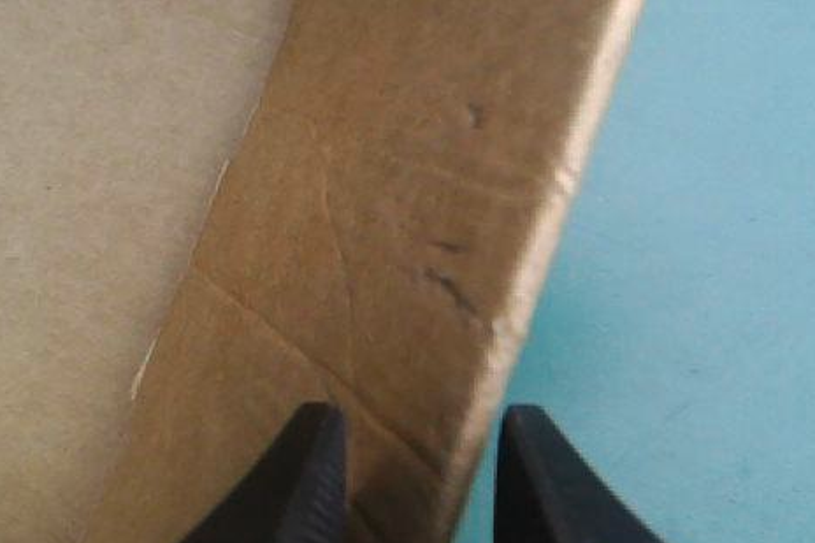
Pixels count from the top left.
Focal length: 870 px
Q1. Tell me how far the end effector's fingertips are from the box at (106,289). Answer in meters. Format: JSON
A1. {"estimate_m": 0.120}

